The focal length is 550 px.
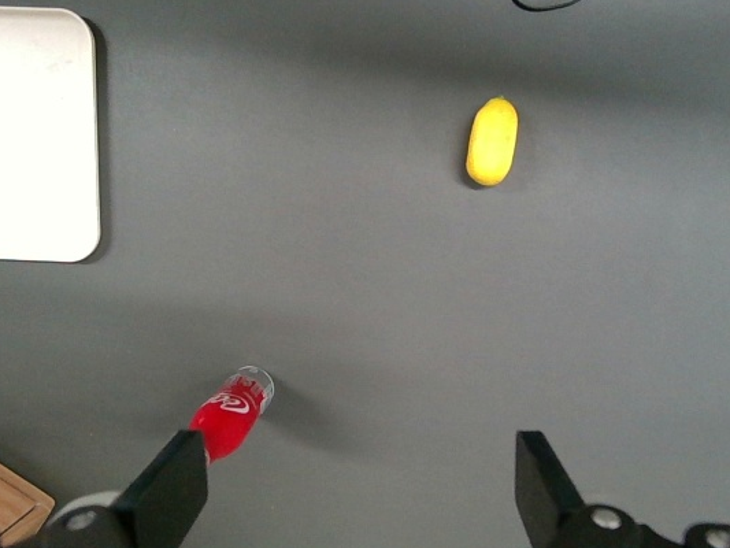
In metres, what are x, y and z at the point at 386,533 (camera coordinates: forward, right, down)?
(0.648, 0.026, 0.303)

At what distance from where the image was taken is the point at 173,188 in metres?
0.581

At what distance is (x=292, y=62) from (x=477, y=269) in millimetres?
287

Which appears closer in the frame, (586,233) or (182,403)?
(586,233)

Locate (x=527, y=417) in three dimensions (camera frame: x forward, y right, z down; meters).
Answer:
(0.624, 0.188, 0.165)

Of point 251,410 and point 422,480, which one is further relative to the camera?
point 422,480

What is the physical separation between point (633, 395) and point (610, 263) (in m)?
0.154

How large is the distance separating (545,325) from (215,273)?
0.363 m

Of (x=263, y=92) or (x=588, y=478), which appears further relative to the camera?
(x=588, y=478)

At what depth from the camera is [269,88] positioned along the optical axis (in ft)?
1.823

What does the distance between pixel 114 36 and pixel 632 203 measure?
21.91 inches

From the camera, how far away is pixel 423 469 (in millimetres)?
628

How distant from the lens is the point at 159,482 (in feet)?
0.391

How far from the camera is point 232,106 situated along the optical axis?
1.840ft

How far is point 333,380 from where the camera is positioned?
24.04 inches

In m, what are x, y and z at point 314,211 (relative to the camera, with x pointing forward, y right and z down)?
(0.577, -0.053, -0.066)

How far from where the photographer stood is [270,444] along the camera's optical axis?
2.068 ft

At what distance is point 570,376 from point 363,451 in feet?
0.811

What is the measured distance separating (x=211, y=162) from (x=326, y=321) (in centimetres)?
20.8

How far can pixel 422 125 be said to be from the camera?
0.554m

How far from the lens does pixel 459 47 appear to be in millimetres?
538
